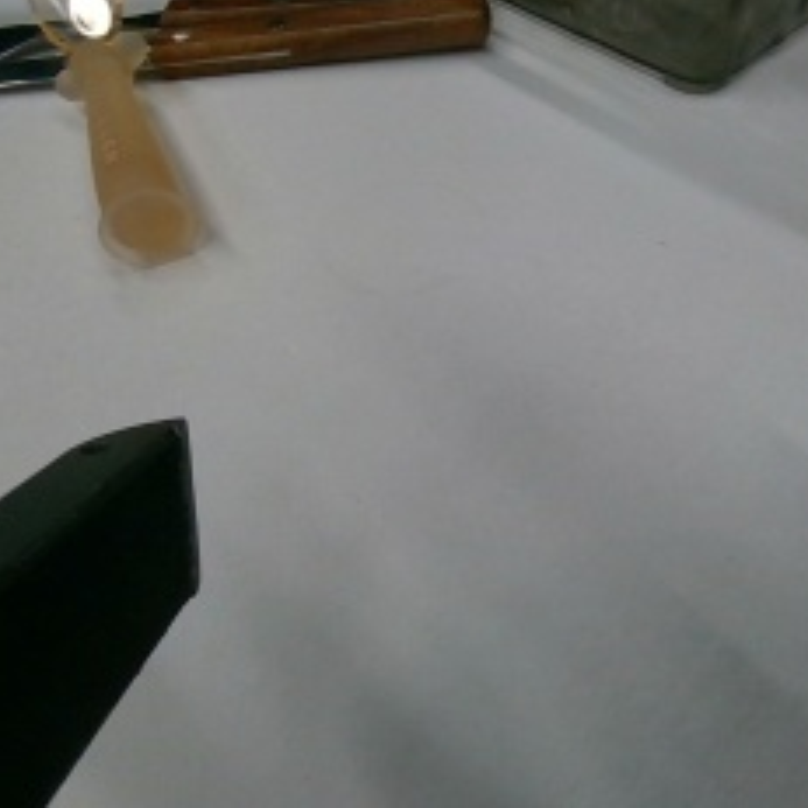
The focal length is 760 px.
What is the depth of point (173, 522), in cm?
8.2
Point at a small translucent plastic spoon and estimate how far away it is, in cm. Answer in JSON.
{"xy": [152, 222], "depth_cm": 17.1}
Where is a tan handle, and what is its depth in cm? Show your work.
Location: (344, 22)
Opposite edges: (153, 40), (487, 10)
Size in pixels = sqrt((487 - 153)^2 + (40 - 10)^2) = 335 px
Physical size: about 9.7 cm
Depth = focal length * physical size / size in pixels = 760 * 9.7 / 335 = 22.0 cm
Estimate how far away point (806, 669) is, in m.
0.117
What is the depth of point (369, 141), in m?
0.202
